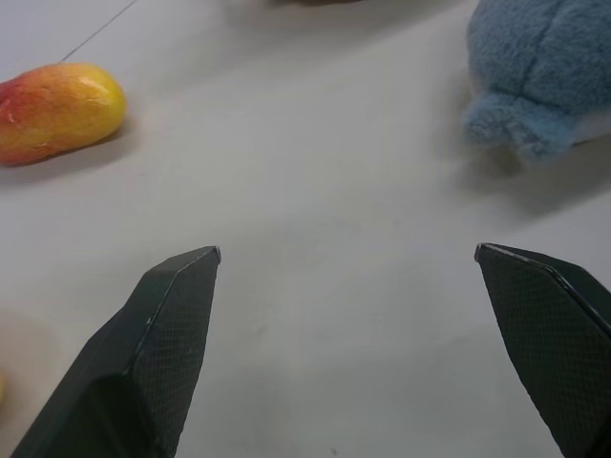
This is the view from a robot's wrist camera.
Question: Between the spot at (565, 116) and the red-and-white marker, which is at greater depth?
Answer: not in view

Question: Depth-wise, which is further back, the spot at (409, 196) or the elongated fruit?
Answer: the elongated fruit

